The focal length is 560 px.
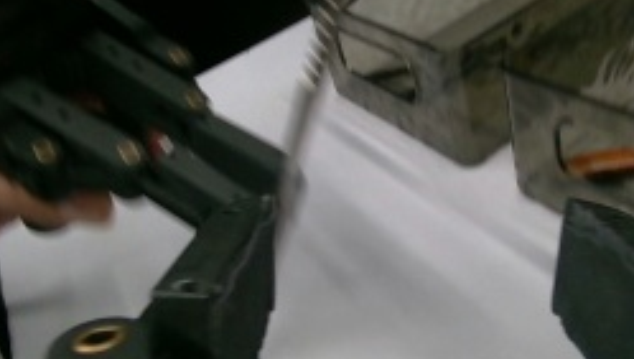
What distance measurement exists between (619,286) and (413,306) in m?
0.18

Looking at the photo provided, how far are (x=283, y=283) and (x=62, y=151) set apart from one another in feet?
0.47

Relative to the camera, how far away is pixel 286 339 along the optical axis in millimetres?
262

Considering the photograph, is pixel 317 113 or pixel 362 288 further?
pixel 317 113

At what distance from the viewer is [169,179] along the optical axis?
0.575 feet

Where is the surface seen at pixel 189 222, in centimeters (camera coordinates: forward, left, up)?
(18.0, 4.0, -1.4)

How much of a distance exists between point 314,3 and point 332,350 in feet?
0.74

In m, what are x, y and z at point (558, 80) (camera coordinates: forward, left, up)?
(0.298, -0.134, 0.055)

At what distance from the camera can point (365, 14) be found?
1.299 feet

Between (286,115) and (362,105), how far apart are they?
0.06 meters

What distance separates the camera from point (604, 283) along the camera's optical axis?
0.271ft

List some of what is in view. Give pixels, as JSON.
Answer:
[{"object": "serrated blade", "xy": [324, 29]}]

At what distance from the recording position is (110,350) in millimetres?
66

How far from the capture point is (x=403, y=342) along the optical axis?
23.9cm

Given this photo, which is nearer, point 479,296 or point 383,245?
point 479,296

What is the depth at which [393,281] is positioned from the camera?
26.5 cm

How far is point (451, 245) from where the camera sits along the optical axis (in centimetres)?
26.8

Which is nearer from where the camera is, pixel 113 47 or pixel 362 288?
pixel 113 47
